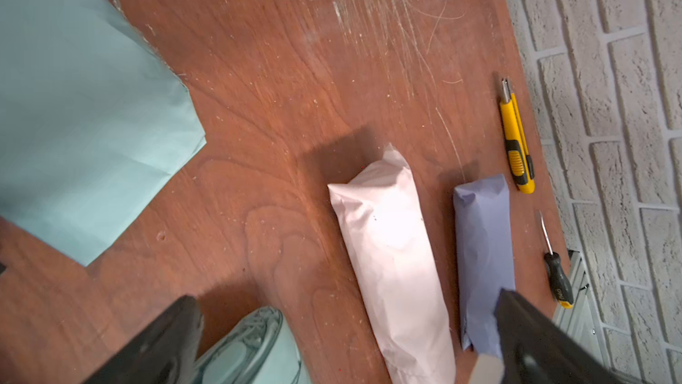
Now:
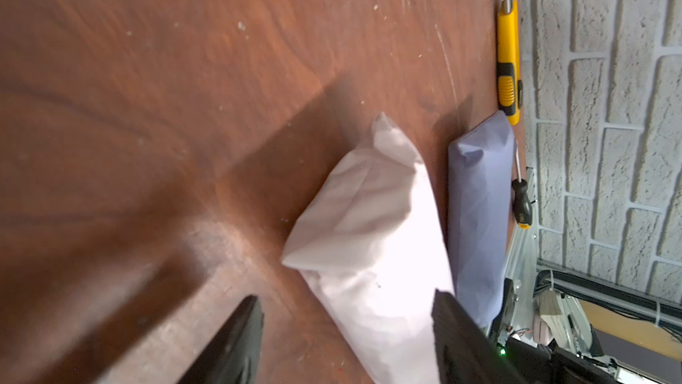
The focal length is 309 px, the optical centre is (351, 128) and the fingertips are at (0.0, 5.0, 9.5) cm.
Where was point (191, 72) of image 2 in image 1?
[293, 119]
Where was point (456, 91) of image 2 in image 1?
[460, 155]
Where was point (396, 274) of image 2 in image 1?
[384, 221]
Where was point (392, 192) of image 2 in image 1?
[388, 176]
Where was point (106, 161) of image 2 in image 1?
[260, 147]
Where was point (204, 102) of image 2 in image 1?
[297, 132]
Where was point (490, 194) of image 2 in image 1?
[486, 230]
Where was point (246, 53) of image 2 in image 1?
[316, 113]
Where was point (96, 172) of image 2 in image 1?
[257, 150]
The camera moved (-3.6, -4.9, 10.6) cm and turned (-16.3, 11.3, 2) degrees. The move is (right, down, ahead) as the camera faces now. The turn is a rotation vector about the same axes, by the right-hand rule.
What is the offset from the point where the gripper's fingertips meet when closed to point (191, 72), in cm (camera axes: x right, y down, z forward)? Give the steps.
Same point in image 1: (293, 119)
Lens distortion: small
Without the rotation = (293, 119) rotated by (16.3, -11.3, -2) degrees = (219, 28)
Disparity in y = 28 - 72 = -44 px
Pixels from centre = 28 - 128 = -100 px
Depth = (focal length * move down - pixels from centre * move ahead) / disparity = (309 * (-4.9) - (-100) * 10.6) / (-44) = (-1514.1 - (-1060)) / (-44) = -454.1 / (-44) = 10.3 cm
Right of the camera ~ -5.4 cm
Down from the camera ~ -1.7 cm
Offset = (right, down, depth) - fingertips = (-5.4, -1.7, 10.3) - (0.0, 5.0, 9.5) = (-5.4, -6.7, 0.8) cm
Between the fingers? no
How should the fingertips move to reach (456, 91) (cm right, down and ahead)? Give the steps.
Same point in image 1: (460, 155)
Lens distortion: small
Without the rotation = (460, 155) rotated by (16.3, -11.3, -2) degrees = (395, 64)
Disparity in x = 395 - 456 = -61 px
Pixels from centre = 395 - 351 = 44 px
Depth = (focal length * move right - pixels from centre * move ahead) / disparity = (309 * (-3.6) - 44 * 10.6) / (-61) = (-1112.4 - 466.4) / (-61) = -1578.8 / (-61) = 25.9 cm
Right of the camera ~ 8.9 cm
Down from the camera ~ -2.9 cm
Offset = (right, down, depth) - fingertips = (8.9, -2.9, 25.9) - (0.0, 5.0, 9.5) = (8.9, -7.9, 16.4) cm
Between the fingers? no
